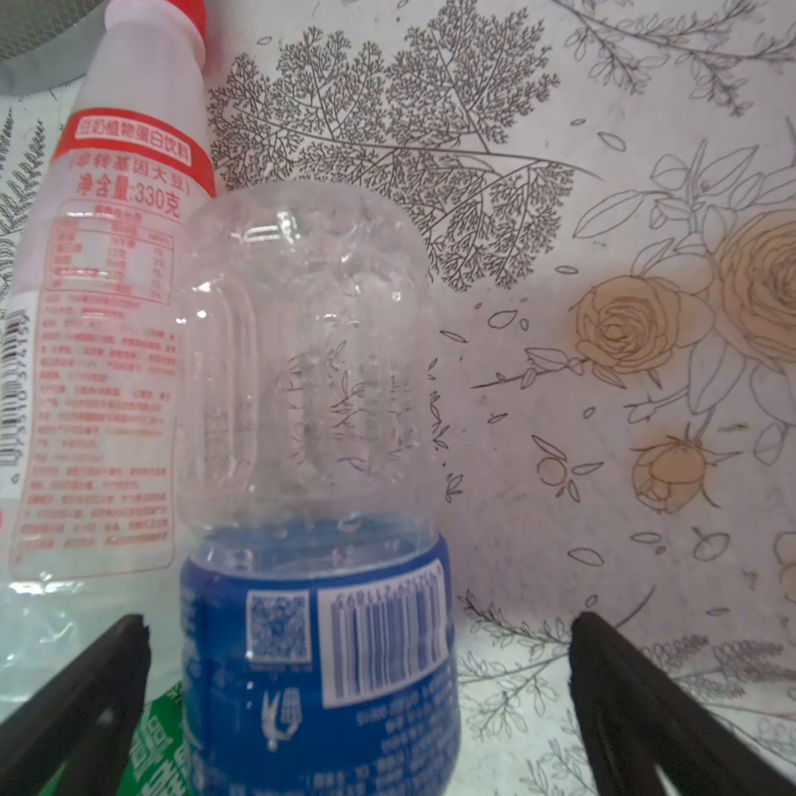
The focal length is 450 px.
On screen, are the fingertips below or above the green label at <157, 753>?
above

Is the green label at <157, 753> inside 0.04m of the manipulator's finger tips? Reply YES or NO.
NO

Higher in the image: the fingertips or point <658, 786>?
the fingertips

